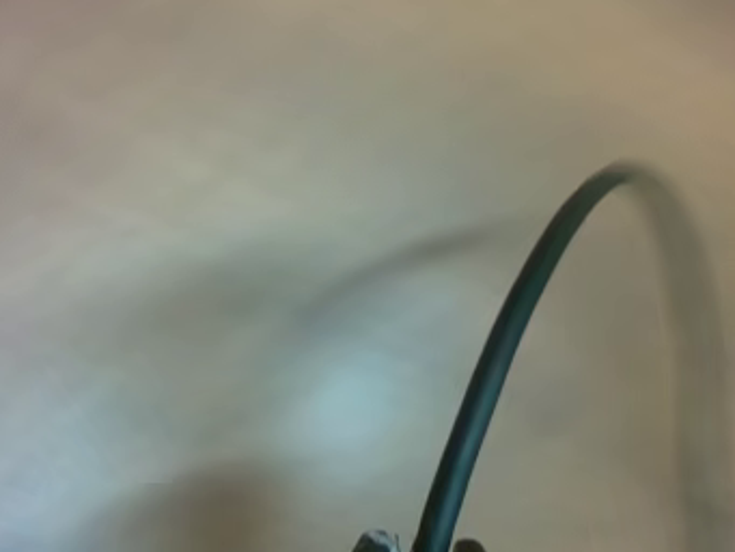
Please tell me whether the spot at (x=177, y=136) or the spot at (x=677, y=130) is farther from the camera. Answer in a sentence.
As for the spot at (x=177, y=136) and the spot at (x=677, y=130), the farther away is the spot at (x=677, y=130).
For this image, determine the depth of the spot at (x=175, y=443). In centimetres, please. A rough figure will do. Tell me briefly.
The camera is separated from the spot at (x=175, y=443) by 18cm.
what is distance of the spot at (x=697, y=333) to the camera
In centimetres, please. A rough figure will do. Answer in a sentence.
Looking through the camera, the spot at (x=697, y=333) is about 21cm away.
What depth would a depth sensor at the camera report for the spot at (x=539, y=354)? In centimetres, please. A rough figure will do. Tell me briefly.
From the lens, the spot at (x=539, y=354) is about 20cm away.
depth from camera for the spot at (x=158, y=3)
In centimetres, please. A rough figure will do. Answer in a sentence.
Along the camera's viewing axis, the spot at (x=158, y=3) is 19cm out.
From this vantage point, how far off is the spot at (x=458, y=29)? In centimetres, please. A rough figure will do. Answer in a sentence.
Relative to the camera, the spot at (x=458, y=29) sits at a depth of 21cm.
Roughly how far is the spot at (x=158, y=3) from the spot at (x=697, y=333) in the actual scene? In centimetres, please. A rough figure will do. Answer in a sentence.
A string stretched from the spot at (x=158, y=3) to the spot at (x=697, y=333) would measure 18cm.
